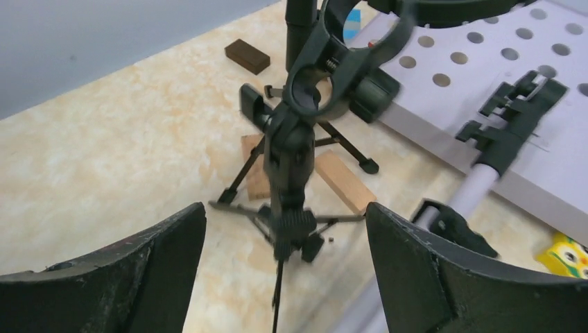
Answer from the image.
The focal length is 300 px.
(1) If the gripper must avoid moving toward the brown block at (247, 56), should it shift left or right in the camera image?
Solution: Right
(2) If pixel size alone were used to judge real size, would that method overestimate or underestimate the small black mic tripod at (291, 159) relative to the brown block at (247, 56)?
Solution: Overestimate
